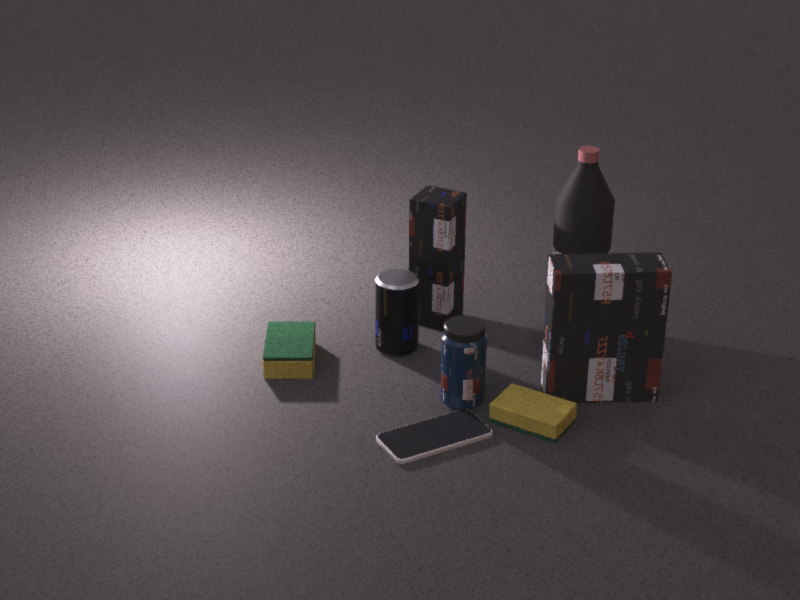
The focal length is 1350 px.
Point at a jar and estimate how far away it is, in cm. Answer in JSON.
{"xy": [463, 362], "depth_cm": 187.8}
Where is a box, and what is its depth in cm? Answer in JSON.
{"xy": [605, 326], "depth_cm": 188.3}
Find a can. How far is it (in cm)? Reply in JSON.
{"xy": [396, 312], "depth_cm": 201.4}
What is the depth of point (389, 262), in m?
2.348
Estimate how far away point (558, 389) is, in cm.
192.6
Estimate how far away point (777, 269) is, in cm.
233.4
